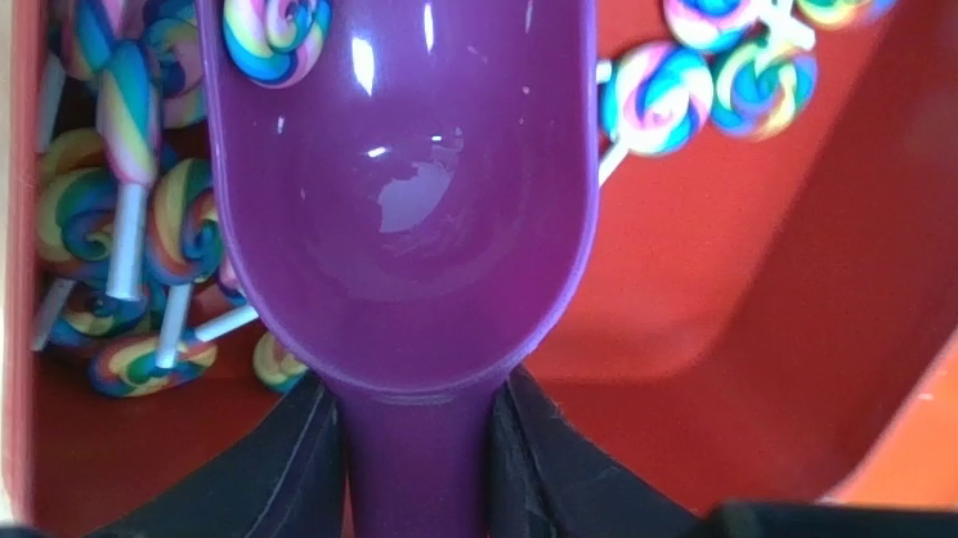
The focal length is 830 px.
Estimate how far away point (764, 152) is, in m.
0.20
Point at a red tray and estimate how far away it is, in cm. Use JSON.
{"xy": [802, 251], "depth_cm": 21.0}
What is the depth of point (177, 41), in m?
0.14
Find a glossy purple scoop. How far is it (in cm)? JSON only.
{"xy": [407, 187], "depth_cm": 11.2}
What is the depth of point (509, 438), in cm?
10.5
